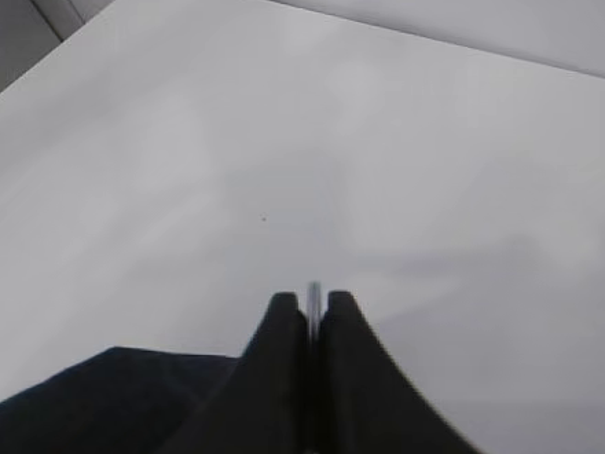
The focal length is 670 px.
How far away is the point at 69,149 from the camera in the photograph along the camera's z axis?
57.9 cm

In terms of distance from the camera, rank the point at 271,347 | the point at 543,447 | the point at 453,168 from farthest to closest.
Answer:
the point at 453,168 → the point at 543,447 → the point at 271,347

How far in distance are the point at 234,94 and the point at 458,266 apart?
10.24 inches

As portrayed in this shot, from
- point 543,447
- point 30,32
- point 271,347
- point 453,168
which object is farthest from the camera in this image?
point 30,32

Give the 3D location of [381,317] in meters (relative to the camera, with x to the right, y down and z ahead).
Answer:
(0.043, 0.048, 0.365)

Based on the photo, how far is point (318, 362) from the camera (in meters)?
0.10

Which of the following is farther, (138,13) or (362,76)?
(138,13)

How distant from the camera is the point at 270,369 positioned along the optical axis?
91 millimetres

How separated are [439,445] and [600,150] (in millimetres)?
346

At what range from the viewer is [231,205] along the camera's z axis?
0.46 m

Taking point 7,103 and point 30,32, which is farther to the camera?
point 30,32

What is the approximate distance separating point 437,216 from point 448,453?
0.33m

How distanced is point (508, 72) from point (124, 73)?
1.179 ft

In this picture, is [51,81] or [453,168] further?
[51,81]

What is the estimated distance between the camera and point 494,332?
1.100ft

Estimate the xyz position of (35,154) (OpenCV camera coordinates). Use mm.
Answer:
(-233, -63, 593)

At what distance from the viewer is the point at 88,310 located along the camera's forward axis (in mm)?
445

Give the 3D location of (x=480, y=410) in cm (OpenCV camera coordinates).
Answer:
(8.2, 8.4, 31.4)

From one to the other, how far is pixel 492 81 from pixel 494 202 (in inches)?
4.07

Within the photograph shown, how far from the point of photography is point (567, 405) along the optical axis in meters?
0.30

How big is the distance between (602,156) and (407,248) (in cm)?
12.0

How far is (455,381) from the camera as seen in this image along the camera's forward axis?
32.7 cm

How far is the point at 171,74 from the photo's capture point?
59.8 cm
